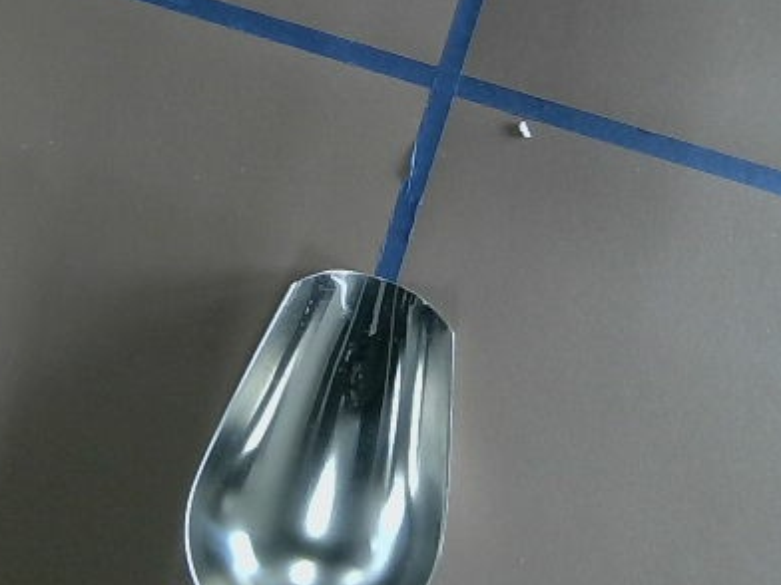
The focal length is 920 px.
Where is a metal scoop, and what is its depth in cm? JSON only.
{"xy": [315, 516], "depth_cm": 36.1}
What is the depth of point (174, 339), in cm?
39.0
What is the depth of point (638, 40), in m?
0.402
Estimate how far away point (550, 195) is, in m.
0.397
